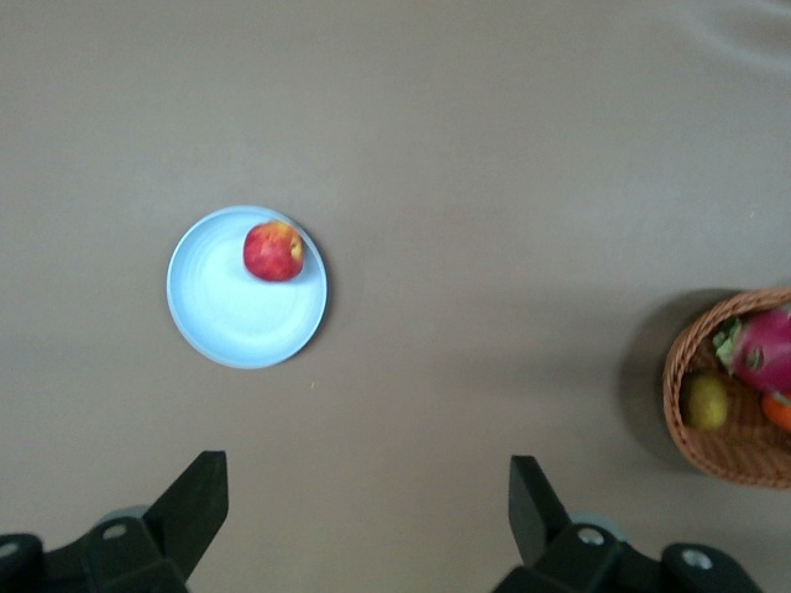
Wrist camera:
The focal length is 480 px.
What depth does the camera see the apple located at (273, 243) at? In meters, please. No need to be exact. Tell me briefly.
Roughly 0.54 m.
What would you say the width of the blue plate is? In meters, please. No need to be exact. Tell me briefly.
Close to 0.20 m.
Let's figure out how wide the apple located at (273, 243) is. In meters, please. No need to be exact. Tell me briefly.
The apple located at (273, 243): about 0.06 m.
